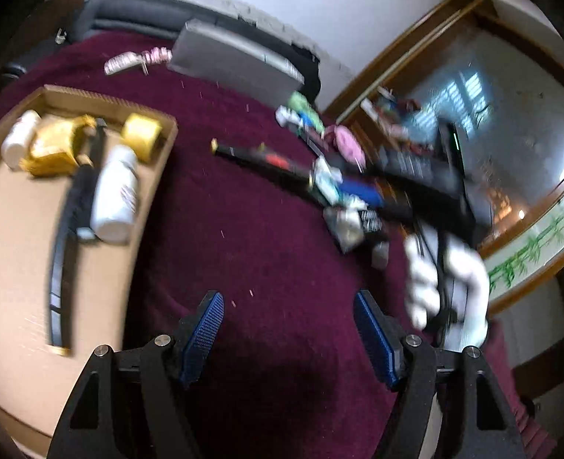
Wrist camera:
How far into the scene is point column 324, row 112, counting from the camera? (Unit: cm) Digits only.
161.3
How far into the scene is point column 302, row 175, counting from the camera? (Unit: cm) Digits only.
31.2
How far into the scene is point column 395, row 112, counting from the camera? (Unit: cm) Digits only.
111.5
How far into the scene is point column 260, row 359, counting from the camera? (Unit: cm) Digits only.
16.7
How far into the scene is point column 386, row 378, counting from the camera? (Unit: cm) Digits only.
6.1
